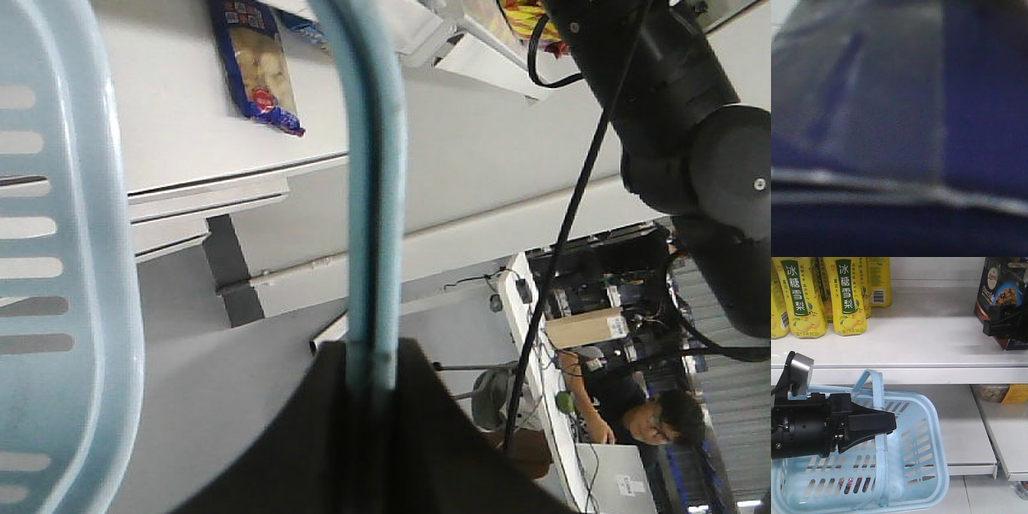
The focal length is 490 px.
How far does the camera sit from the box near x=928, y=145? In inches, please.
Its depth is about 2.1 inches.
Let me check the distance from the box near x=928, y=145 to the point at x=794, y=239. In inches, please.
About 0.7 inches, straight-line.
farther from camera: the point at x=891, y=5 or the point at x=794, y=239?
The point at x=891, y=5 is deeper.
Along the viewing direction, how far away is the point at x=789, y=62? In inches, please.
About 2.7 inches from the camera.
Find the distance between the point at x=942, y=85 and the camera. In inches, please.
Depth: 2.5 inches.
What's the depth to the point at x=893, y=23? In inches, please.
2.9 inches or so.
